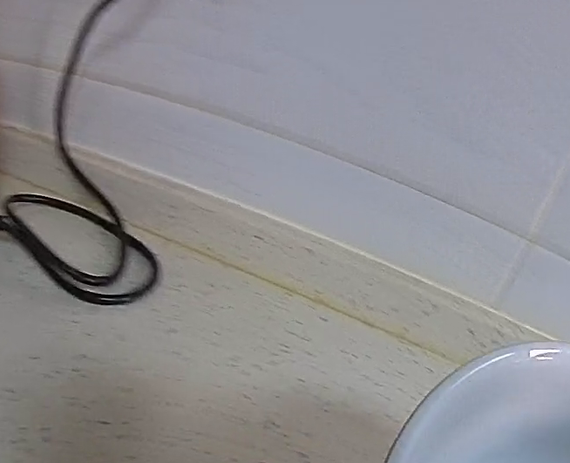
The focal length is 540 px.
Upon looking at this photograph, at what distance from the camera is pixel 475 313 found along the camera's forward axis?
12.36 inches

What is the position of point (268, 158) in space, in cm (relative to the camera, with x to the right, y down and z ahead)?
(-1.1, -4.7, 33.8)

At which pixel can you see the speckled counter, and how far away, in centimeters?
[44,416], 22.7 centimeters

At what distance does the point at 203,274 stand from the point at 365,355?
0.384 ft

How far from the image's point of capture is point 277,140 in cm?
33.2

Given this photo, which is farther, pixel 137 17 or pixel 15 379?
pixel 137 17

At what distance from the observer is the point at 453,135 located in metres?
0.289

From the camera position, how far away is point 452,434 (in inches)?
4.70

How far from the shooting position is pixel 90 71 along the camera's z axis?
1.201ft

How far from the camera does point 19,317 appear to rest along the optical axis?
0.910 ft

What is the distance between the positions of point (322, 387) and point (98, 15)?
0.297 meters

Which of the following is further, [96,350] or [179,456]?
[96,350]

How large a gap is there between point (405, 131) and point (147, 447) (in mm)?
216

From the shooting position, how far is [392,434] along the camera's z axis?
0.849 ft

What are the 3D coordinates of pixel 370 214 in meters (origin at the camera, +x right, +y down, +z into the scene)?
(0.052, -0.011, 0.324)

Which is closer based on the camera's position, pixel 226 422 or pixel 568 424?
pixel 568 424

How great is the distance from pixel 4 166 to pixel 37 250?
136 millimetres

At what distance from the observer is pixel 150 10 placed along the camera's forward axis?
1.091ft

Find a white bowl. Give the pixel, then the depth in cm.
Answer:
(568, 452), 12.8 cm
